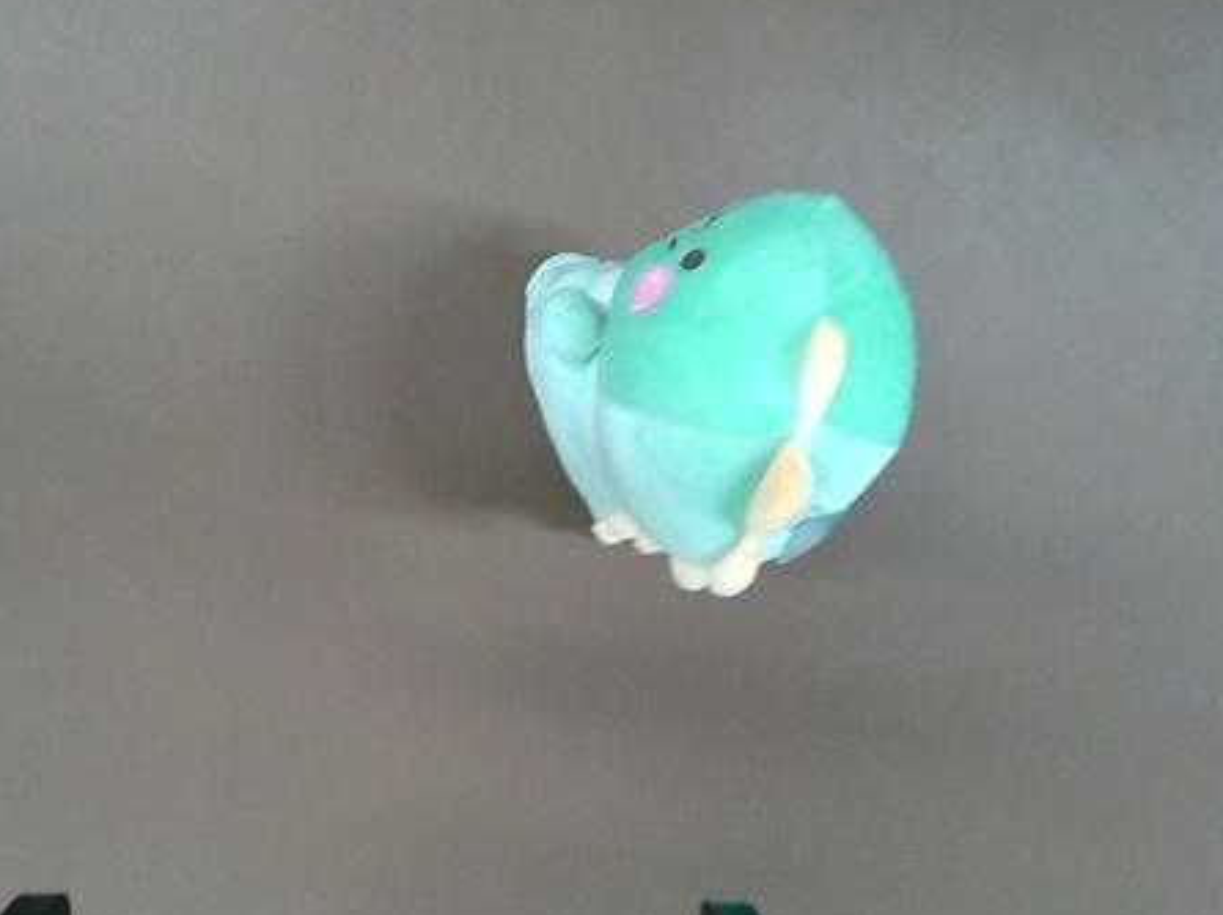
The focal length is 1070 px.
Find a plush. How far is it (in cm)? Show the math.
Position in the image: (724, 377)
Edge pixels: (687, 229), (783, 562)
Size in the image = √((783 − 687)² + (562 − 229)²) = 347 px
True size ≈ 11.3 cm
Depth = focal length × true size / size in the image = 1070 × 11.3 / 347 = 34.8 cm
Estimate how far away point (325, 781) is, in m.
0.544
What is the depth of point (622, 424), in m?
0.354
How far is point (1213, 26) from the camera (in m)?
0.475
